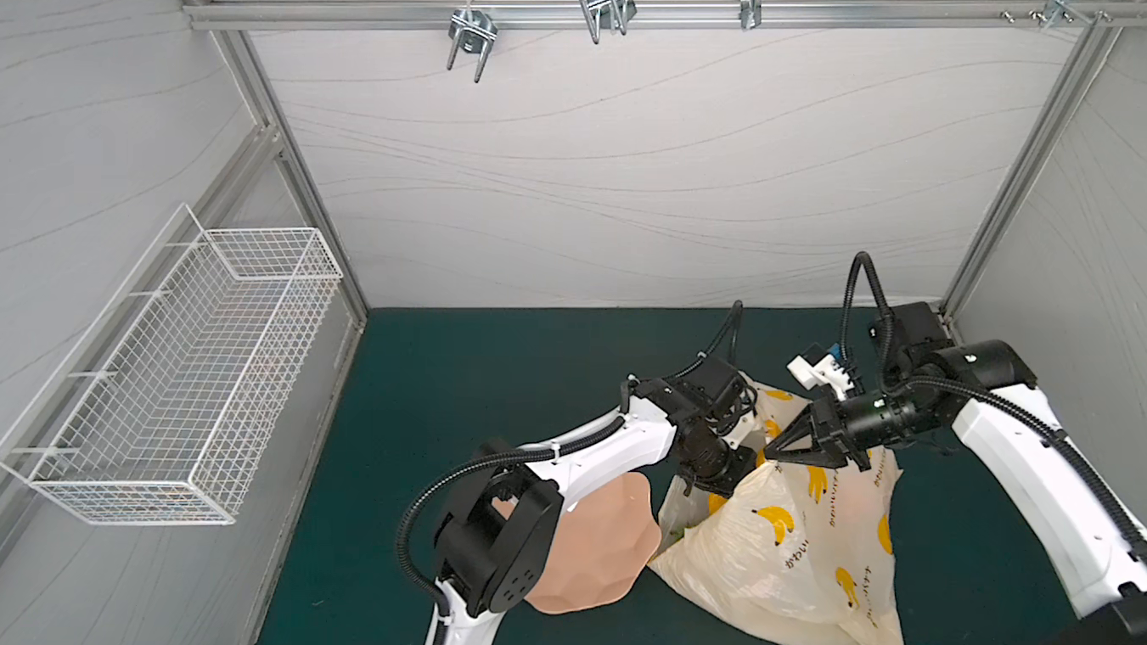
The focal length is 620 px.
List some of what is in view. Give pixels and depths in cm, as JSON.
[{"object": "metal bolt clamp", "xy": [1059, 5], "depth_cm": 78.7}, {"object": "aluminium crossbar rail", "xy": [201, 11], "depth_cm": 79.3}, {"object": "small metal bracket", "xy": [750, 8], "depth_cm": 80.2}, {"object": "white wire basket", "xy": [171, 399], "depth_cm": 70.4}]
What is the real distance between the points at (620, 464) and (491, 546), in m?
0.149
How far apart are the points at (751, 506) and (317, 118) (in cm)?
87.0
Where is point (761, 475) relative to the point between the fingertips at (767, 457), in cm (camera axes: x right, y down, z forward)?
-0.9, 1.8, -1.3
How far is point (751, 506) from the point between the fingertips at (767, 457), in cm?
5.9
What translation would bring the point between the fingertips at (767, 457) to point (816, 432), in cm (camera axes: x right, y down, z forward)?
3.5, -3.8, -7.5
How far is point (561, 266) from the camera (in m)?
1.209
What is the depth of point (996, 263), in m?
1.141
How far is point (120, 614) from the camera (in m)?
0.679
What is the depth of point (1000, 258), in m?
1.141
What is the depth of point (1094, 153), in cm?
91.7
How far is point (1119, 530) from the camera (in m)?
0.449
